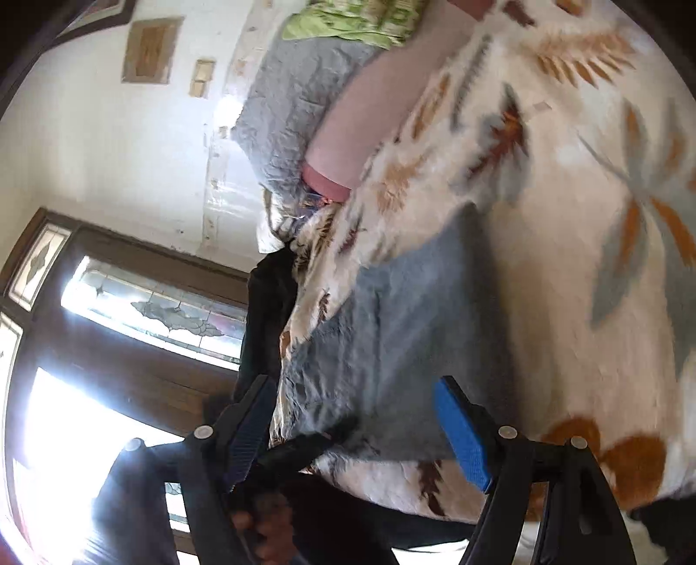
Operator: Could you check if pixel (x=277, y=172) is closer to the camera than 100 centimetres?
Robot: Yes
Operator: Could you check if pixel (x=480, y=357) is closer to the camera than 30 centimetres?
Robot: Yes
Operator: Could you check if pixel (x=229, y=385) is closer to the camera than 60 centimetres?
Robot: No
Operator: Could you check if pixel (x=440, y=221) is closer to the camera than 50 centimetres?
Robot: Yes
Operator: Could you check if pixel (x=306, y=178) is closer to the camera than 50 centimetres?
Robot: No
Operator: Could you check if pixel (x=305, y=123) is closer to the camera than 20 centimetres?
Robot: No
